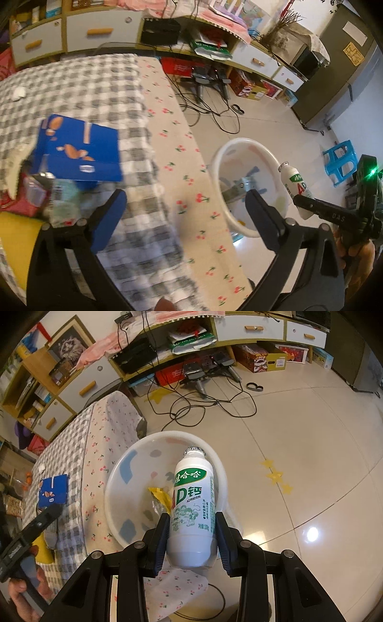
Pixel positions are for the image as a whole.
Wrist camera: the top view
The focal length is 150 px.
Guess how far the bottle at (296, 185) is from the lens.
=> Approximately 7 inches.
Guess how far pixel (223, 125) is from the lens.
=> Approximately 29 inches.
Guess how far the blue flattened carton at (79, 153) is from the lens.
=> Approximately 5 inches.
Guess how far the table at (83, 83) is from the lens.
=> Approximately 8 inches.
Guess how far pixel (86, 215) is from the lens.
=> Approximately 5 inches.
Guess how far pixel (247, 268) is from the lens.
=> Approximately 16 inches.
